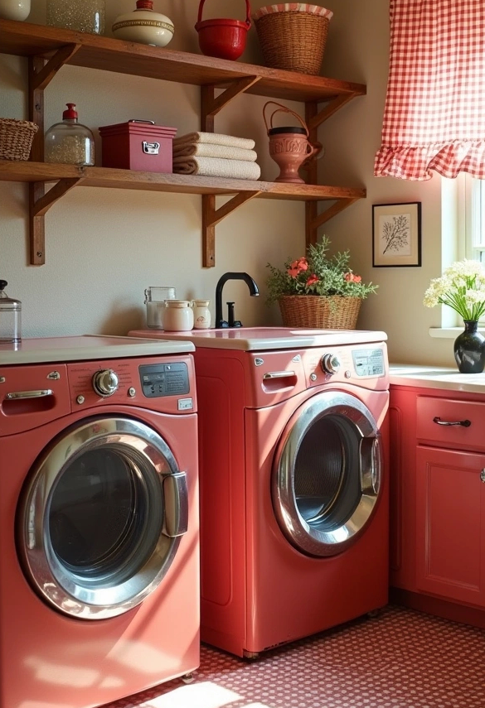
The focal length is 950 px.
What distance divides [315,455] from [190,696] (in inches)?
34.4

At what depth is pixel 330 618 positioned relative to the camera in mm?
3225

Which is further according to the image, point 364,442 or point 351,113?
point 351,113

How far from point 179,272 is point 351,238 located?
841mm

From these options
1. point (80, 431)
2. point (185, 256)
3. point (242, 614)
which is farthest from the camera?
point (185, 256)

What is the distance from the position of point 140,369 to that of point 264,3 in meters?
1.99

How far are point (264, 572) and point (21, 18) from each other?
1.88 m

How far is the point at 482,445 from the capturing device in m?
3.13

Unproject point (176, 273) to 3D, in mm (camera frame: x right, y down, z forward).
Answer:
(-254, -309, 3636)

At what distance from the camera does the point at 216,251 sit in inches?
149

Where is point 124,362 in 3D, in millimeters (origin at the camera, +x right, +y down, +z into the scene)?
(-329, 22, 2669)

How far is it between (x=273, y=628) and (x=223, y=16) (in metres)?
2.35

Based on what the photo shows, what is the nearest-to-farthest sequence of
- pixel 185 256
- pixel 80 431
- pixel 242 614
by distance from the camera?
pixel 80 431 < pixel 242 614 < pixel 185 256

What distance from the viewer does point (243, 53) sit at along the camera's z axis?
3.75m

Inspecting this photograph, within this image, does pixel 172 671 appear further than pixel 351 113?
No

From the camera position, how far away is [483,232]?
3.70 meters

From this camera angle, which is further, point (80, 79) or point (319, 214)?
point (319, 214)

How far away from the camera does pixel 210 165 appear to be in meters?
3.36

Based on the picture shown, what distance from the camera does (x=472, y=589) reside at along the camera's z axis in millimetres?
3185

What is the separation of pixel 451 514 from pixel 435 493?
3.7 inches

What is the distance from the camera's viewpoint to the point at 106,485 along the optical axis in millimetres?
2704

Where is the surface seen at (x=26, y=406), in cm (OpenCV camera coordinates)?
(-56, 13, 249)

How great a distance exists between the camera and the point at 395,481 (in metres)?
3.43
